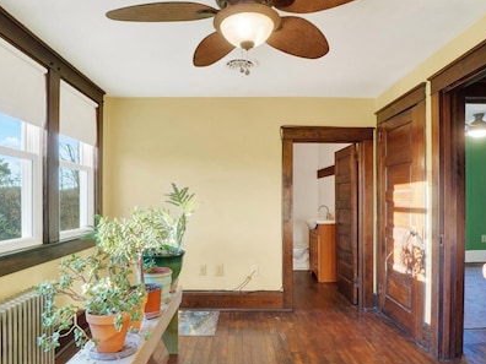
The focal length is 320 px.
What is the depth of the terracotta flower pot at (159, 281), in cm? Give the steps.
Endpoints: (163, 266), (163, 300)
Real size ~ 23.0 cm
Size in pixels = 300 - 266 = 34 px
Depth = focal length * real size / size in pixels = 320 * 23.0 / 34 = 216.5 cm
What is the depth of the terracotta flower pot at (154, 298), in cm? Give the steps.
Endpoints: (153, 283), (151, 318)
Real size ~ 21.4 cm
Size in pixels = sqrt((153 - 151)**2 + (318 - 283)**2) = 35 px
Depth = focal length * real size / size in pixels = 320 * 21.4 / 35 = 195.7 cm
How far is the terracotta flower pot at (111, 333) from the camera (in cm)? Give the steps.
Endpoints: (86, 318), (130, 318)
Real size ~ 21.4 cm
Size in pixels = 130 - 86 = 44 px
Depth = focal length * real size / size in pixels = 320 * 21.4 / 44 = 155.6 cm
